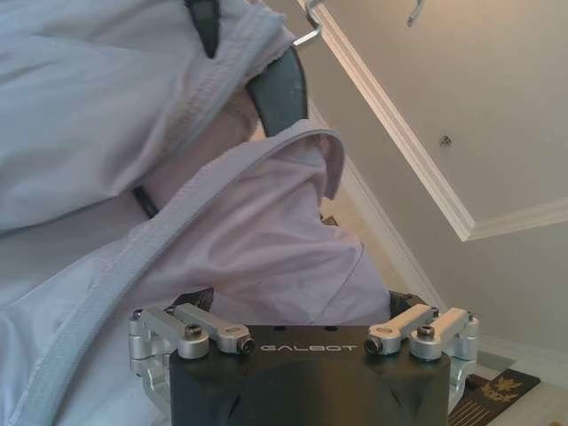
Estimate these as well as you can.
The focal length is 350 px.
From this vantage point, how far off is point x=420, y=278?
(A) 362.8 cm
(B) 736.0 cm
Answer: (A)
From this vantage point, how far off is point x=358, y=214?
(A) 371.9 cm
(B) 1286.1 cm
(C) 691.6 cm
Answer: (A)
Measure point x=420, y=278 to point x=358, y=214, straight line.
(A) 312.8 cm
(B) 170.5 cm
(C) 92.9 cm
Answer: (C)
